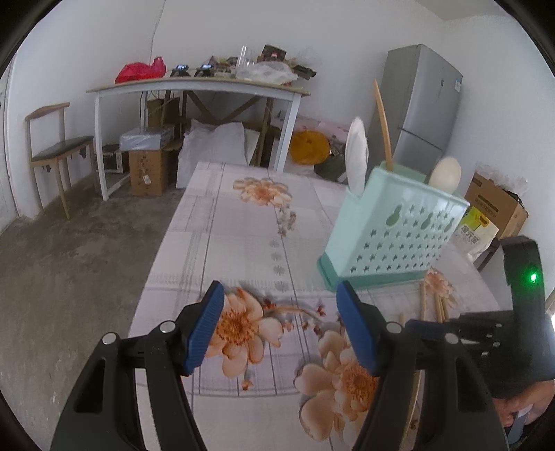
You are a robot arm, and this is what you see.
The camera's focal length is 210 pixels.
(1) What is the distance between the camera and the grey fridge at (420, 103)?
Solution: ~50.5 inches
(2) From this vantage point, how far off is the pale round spoon at (445, 175)?
Solution: ~7.5 inches
(3) Depth to the wooden chopstick at (383, 125), please.
Solution: ~7.7 inches
(4) distance from camera to the white spoon at (357, 156)?
Solution: ~6.7 inches
(5) Tell me how far it is between the pale round spoon at (445, 175) and the spot at pixel (102, 166).
Solution: ~61.7 inches
(6) Please report the distance between the lens and the holder at (392, 228).
Solution: ~7.8 inches
(7) Report the depth value at the white side table at (194, 86).
Solution: ~29.5 inches
(8) I'm wondering how far the wooden chopstick at (383, 125) is from the grey fridge at (420, 103).
Solution: ~73.0 inches
